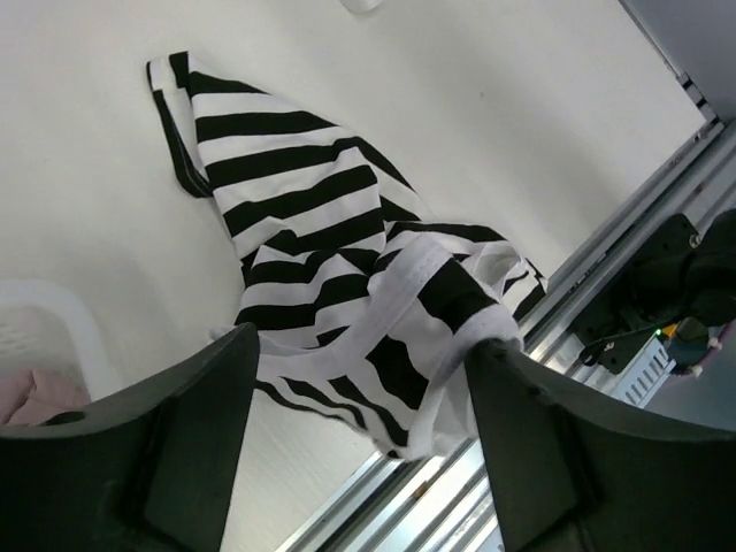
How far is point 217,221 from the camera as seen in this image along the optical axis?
375 millimetres

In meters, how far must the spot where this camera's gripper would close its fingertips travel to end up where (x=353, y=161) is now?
0.251

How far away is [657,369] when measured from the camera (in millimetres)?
469

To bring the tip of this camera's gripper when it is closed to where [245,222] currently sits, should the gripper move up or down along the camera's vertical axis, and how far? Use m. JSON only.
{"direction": "up", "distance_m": 0.066}

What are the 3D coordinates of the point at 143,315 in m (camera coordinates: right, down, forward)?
(-0.178, 0.028, 0.351)

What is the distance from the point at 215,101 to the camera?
35.9 centimetres

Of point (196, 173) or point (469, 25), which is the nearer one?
point (196, 173)

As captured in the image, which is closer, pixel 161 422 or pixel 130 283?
pixel 161 422

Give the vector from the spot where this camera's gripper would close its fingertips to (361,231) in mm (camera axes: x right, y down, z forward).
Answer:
(-5, -58, 212)

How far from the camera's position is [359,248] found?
359 millimetres

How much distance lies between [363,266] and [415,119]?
17.9 cm

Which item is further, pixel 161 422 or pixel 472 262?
pixel 472 262

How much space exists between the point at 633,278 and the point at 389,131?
0.949ft

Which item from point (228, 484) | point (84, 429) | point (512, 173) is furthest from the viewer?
point (512, 173)

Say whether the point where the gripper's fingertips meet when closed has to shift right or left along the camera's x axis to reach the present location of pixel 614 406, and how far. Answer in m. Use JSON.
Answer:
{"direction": "right", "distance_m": 0.048}

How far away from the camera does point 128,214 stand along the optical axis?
0.358 metres

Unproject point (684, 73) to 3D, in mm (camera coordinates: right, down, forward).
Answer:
(409, -269, 576)

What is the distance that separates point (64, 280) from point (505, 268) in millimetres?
354

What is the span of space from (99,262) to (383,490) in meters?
0.297

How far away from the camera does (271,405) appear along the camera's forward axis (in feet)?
1.201

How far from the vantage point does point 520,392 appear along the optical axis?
99 millimetres

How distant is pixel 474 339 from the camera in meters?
0.140

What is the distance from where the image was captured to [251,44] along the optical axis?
40.4 centimetres

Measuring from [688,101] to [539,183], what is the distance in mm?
253

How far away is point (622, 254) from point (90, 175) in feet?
1.667

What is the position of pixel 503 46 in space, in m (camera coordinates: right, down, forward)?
(0.143, -0.251, 0.478)

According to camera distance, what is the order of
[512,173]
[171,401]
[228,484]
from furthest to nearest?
[512,173] > [228,484] > [171,401]
